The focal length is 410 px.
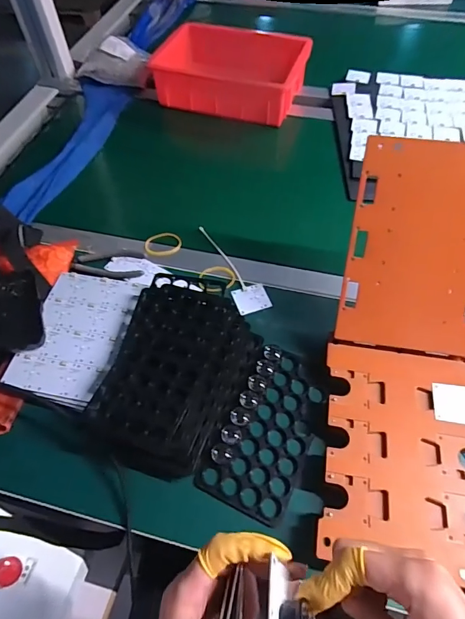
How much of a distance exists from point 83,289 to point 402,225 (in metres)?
0.412

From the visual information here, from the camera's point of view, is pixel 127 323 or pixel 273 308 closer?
pixel 127 323

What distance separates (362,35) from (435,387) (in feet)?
3.695

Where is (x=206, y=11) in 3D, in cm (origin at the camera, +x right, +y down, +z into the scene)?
(-7.5, -84.8, 116.6)

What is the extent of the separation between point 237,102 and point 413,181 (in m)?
0.474

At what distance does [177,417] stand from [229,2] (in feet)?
3.970

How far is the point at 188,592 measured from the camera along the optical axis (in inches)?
10.26

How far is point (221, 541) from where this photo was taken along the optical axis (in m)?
0.268

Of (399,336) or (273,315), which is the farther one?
(273,315)

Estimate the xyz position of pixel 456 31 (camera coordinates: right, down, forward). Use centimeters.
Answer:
(59.9, -74.4, 109.6)

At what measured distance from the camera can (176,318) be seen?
0.499m

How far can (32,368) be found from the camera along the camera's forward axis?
19.59 inches

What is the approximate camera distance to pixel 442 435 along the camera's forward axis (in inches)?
17.49

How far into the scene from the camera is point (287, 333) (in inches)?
21.95

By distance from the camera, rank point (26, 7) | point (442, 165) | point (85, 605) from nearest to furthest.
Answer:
point (442, 165), point (85, 605), point (26, 7)

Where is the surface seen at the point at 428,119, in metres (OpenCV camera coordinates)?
(0.376, -0.364, 0.786)

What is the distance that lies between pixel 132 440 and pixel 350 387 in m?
0.251

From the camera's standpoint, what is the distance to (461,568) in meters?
0.377

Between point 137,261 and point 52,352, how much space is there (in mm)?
188

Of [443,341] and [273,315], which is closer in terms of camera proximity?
[443,341]

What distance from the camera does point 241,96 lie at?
782 mm

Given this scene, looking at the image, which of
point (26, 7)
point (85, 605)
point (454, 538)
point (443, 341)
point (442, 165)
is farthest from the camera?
point (26, 7)

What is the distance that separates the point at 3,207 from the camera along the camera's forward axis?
0.657m
